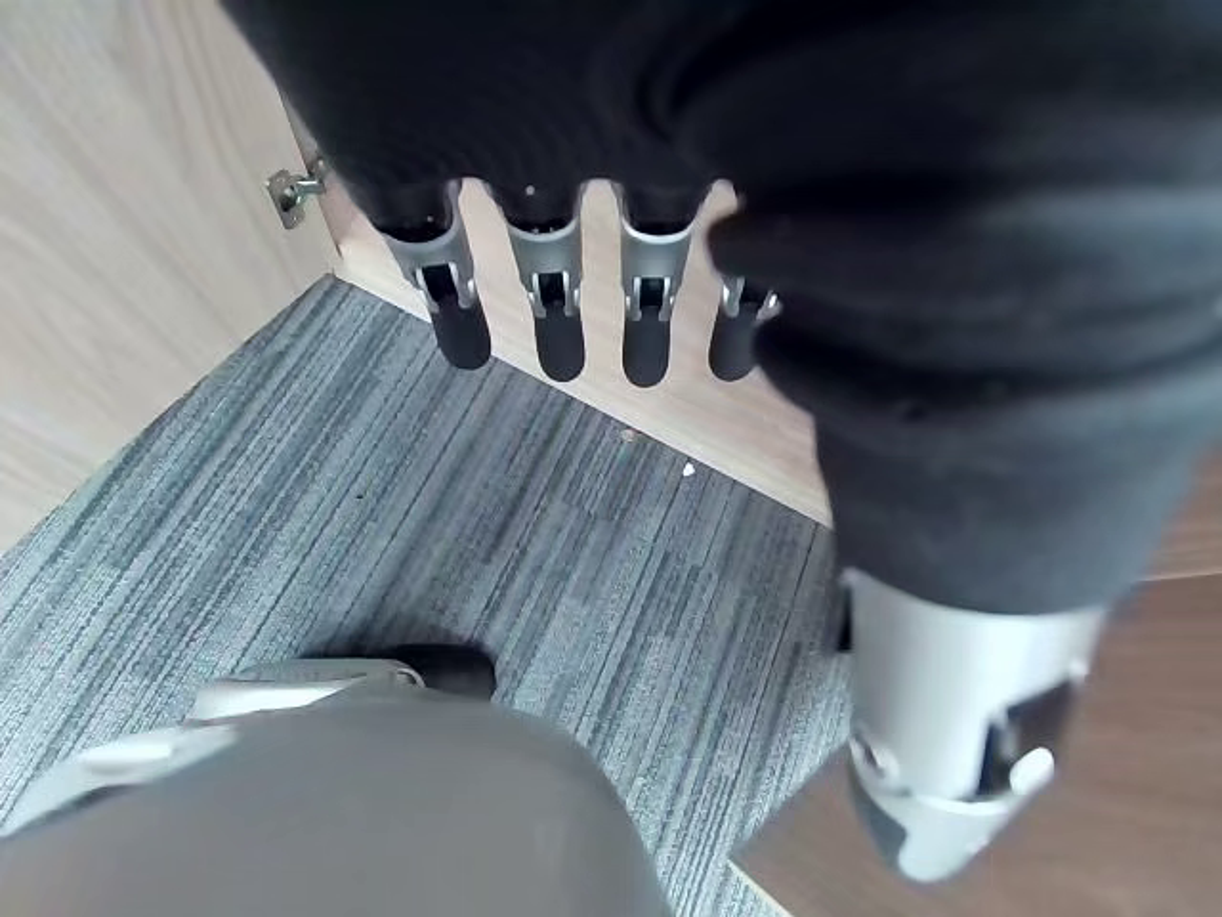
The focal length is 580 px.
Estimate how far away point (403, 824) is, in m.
0.153
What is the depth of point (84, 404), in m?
0.442
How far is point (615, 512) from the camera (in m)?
0.651
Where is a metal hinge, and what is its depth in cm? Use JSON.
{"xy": [291, 190], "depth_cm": 47.8}
